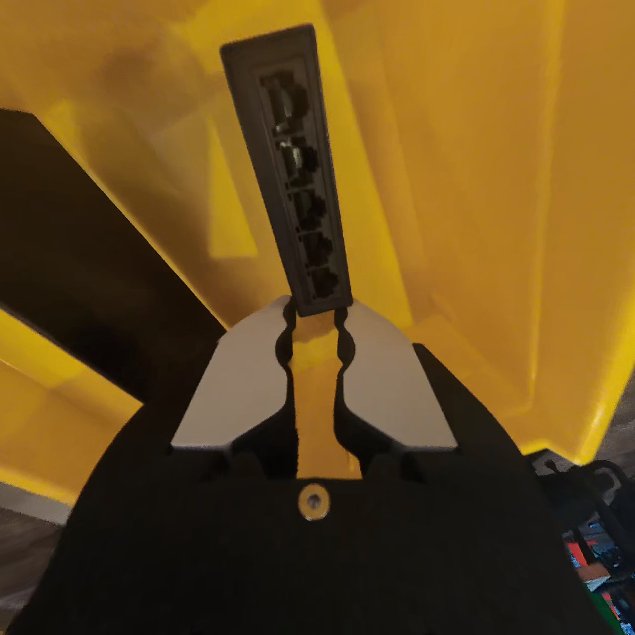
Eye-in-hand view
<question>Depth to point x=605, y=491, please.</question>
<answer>about 112.7cm</answer>
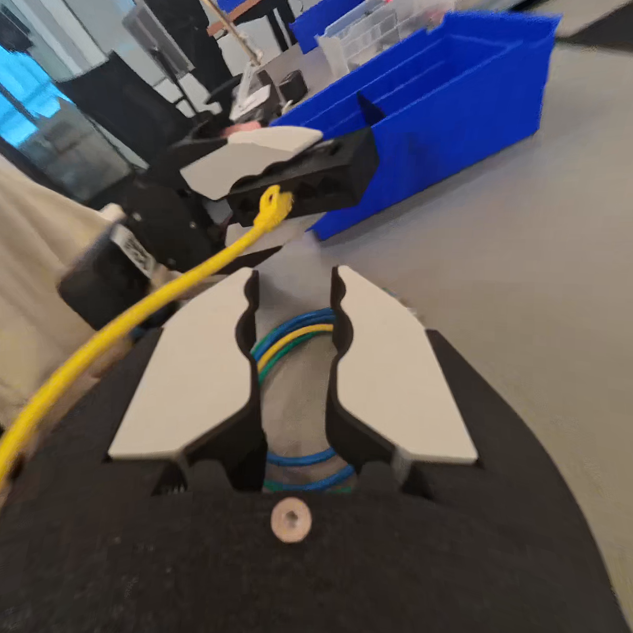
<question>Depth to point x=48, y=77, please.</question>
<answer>about 340.0cm</answer>
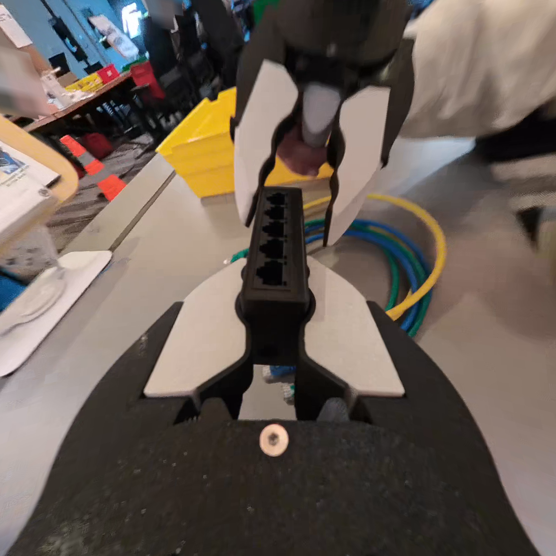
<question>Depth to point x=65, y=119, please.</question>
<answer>about 201.4cm</answer>
